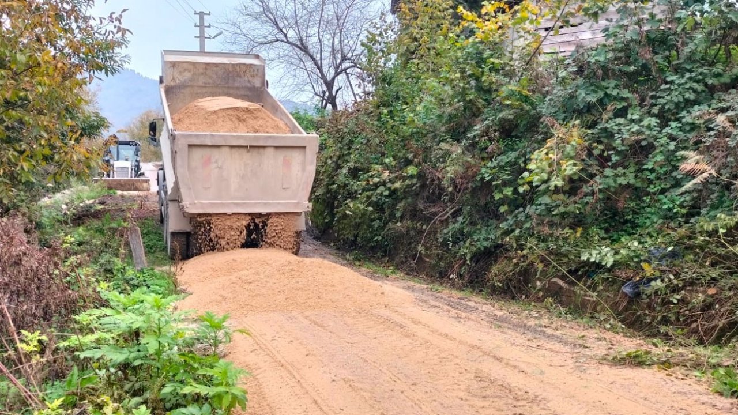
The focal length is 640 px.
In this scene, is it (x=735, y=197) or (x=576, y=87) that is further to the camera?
(x=576, y=87)

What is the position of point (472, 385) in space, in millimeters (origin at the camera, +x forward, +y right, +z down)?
(4535, 729, 1252)

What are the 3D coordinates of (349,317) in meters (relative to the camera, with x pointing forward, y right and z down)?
(6.38, -0.20, 1.09)

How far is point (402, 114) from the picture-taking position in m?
11.1

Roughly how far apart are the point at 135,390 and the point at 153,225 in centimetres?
885

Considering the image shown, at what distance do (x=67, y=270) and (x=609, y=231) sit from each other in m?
5.50

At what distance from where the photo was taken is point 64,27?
872cm

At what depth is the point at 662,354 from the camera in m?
5.21

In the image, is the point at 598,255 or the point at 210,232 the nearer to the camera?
the point at 598,255

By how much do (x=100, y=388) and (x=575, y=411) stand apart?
297 centimetres

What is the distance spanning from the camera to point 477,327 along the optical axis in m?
6.20

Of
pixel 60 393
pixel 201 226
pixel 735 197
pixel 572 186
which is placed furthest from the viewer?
pixel 201 226

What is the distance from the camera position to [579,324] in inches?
254

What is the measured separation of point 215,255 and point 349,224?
326 cm

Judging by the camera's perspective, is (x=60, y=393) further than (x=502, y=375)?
No

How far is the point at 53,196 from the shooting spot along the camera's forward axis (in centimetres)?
1496

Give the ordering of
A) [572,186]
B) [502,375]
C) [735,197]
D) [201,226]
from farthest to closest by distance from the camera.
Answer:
[201,226], [572,186], [735,197], [502,375]

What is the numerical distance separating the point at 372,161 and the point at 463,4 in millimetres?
5867

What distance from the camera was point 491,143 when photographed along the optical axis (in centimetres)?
908

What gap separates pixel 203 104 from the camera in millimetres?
10641

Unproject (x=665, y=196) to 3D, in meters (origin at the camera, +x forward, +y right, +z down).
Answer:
(6.71, 3.09, -0.11)

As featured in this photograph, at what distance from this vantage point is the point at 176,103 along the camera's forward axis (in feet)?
38.0

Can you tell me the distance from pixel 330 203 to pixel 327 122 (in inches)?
83.9
